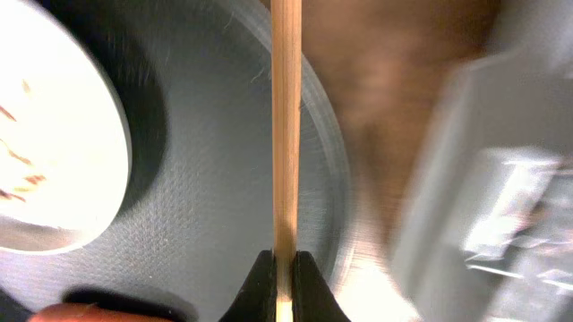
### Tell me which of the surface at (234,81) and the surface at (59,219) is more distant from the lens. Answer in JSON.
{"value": "surface at (59,219)"}

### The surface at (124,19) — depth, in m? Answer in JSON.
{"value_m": 0.178}

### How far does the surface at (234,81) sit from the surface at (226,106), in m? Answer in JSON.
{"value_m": 0.017}

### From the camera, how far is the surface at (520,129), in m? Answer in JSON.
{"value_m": 0.127}

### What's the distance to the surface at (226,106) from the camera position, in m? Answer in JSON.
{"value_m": 0.191}

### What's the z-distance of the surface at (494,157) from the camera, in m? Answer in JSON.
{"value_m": 0.138}

